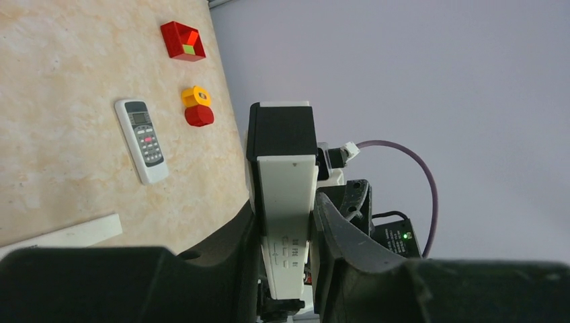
Would nudging the red block at pixel column 177, row 31 leftward in the camera's view give it more room from the white bar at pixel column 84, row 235?
=> no
After exchanging the positions of the red block at pixel column 177, row 31 and the white bar, would the camera see the white bar as the more distant of the two?
=> yes
Is the list [the white bar, the red block at pixel column 177, row 31] already sorted by image x from smallest to largest, with x growing rightward?
=> yes
If the red block at pixel column 177, row 31 and the white bar were slid sideways until both sat on one line of sight from the camera, which would be hidden behind the other, the white bar or the red block at pixel column 177, row 31?
=> the red block
Cropping away the upper part of the picture bit by bit, which of the white bar or the remote control is the last to remain?
=> the white bar
Sliding a ruler held flat across the picture from its bottom edge upward, which of the white bar or the remote control does the ruler reach first?
=> the white bar
